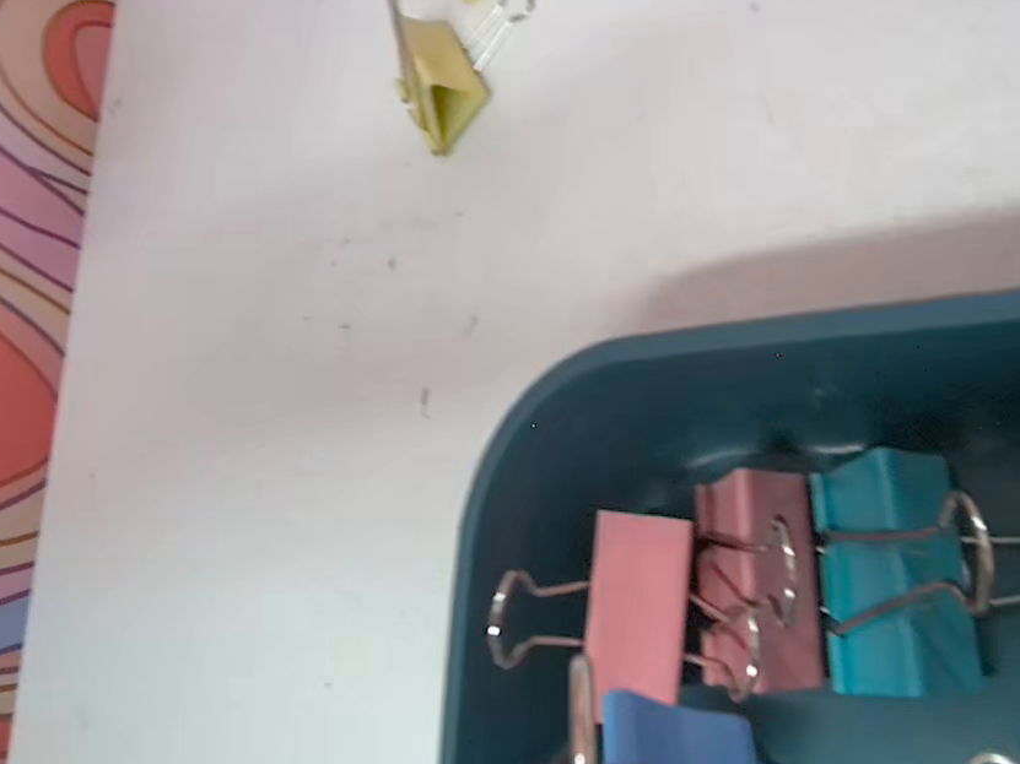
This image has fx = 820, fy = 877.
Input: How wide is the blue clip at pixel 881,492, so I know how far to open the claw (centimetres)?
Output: 3.4 cm
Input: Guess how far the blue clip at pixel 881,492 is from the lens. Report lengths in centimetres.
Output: 19.5 cm
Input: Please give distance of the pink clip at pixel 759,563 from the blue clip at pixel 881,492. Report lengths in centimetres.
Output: 3.6 cm
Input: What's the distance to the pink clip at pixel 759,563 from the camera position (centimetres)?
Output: 20.9 cm
